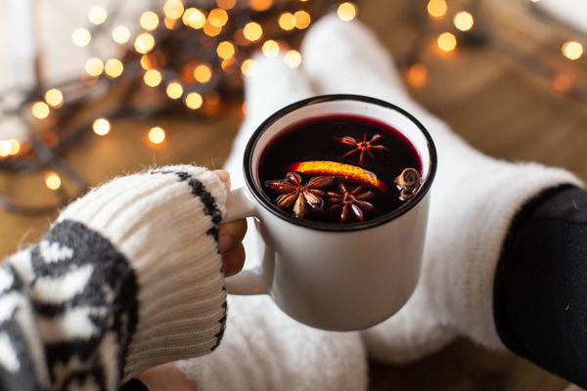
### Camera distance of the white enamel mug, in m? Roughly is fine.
Around 0.29 m

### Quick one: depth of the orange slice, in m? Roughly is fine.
Around 0.31 m

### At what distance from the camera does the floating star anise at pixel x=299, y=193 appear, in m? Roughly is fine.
Around 0.30 m

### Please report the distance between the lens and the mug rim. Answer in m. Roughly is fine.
Around 0.28 m

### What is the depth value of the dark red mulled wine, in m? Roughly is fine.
Around 0.31 m

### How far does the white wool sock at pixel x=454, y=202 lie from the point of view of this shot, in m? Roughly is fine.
Around 0.43 m

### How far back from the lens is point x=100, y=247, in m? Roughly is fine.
Around 0.28 m

